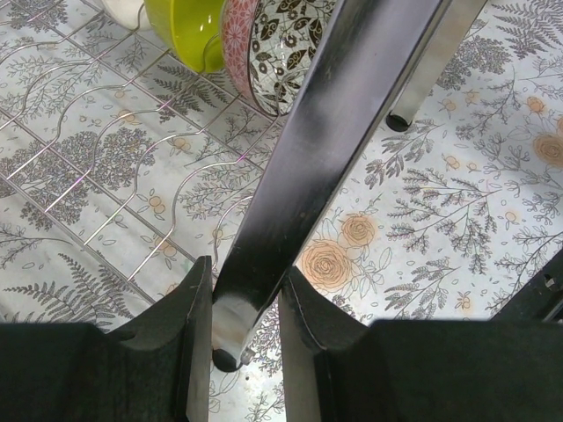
How far off is the surface at (67, 205) from the surface at (95, 53)? Give it in cm.
About 16.8 cm
I need to know which of the surface at (36, 45) and the surface at (122, 301) is farther from the camera.
The surface at (36, 45)
Which has the larger depth value, the surface at (340, 90) or the surface at (95, 53)?
The surface at (95, 53)
